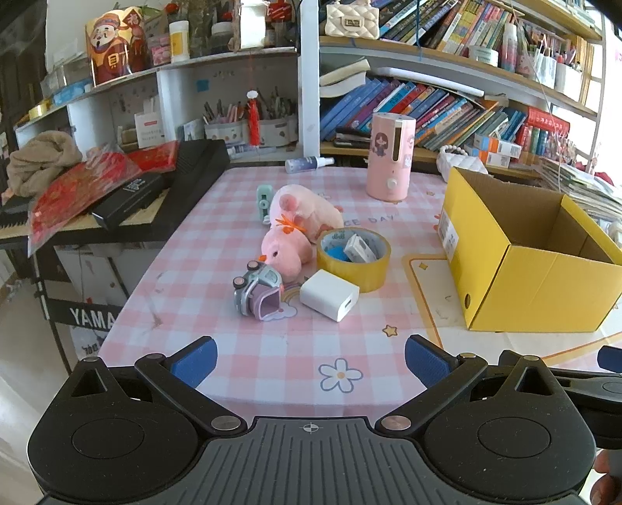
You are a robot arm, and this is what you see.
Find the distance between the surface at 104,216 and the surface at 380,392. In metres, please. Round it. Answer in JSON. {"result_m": 0.52}
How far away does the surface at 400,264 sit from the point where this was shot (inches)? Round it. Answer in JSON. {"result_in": 15}
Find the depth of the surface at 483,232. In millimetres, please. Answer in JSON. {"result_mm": 277}
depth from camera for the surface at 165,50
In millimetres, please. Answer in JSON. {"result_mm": 561}
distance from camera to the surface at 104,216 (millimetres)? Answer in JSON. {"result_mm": 428}
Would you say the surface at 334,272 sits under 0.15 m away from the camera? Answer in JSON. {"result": false}
